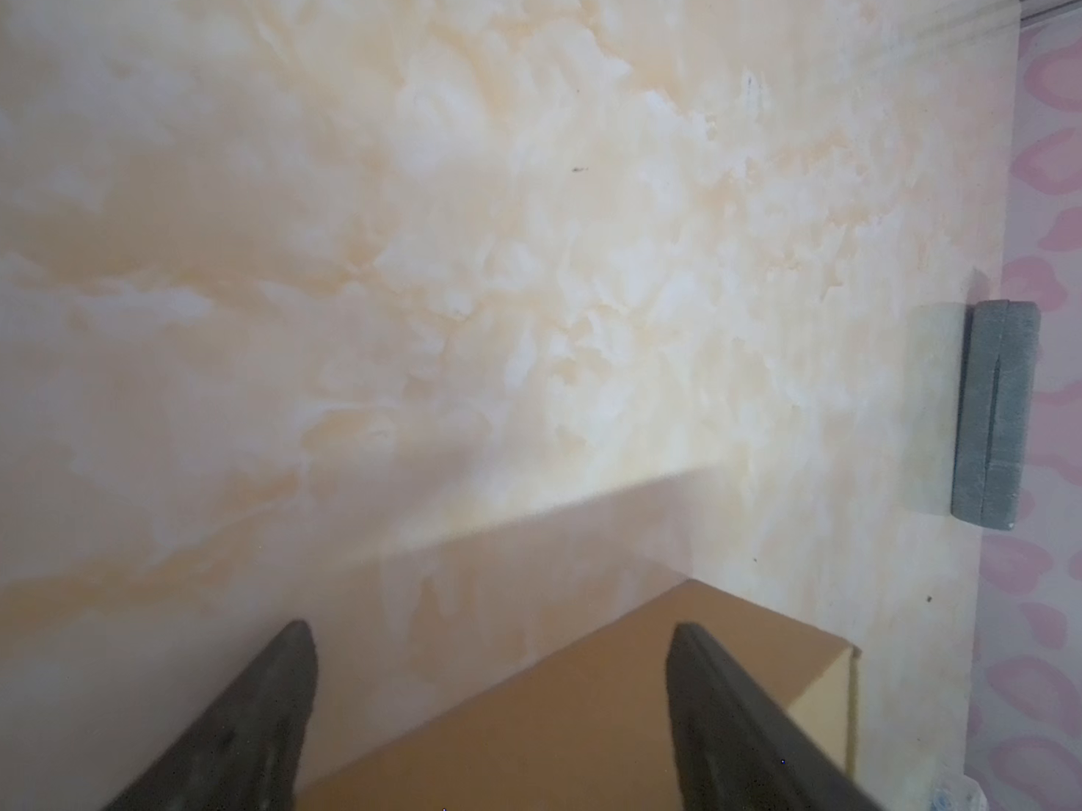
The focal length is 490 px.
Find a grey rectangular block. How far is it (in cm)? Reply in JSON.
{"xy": [995, 420], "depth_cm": 36.8}
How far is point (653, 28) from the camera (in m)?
0.150
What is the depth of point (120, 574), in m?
0.081
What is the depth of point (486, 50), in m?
0.116
